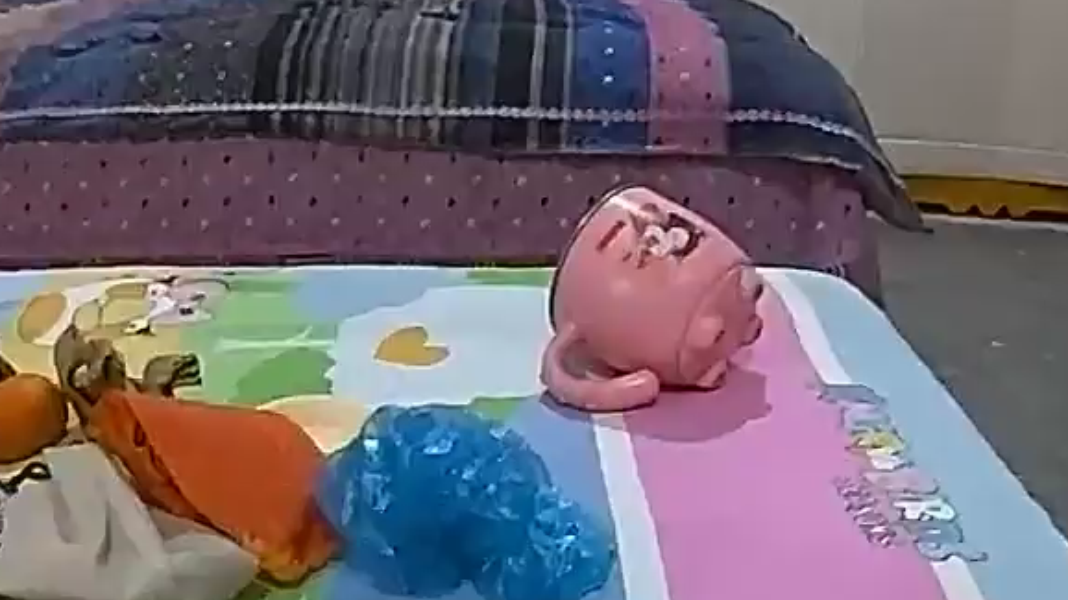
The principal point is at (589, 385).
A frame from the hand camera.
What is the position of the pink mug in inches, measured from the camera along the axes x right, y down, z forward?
[1.0, -0.9, 18.5]

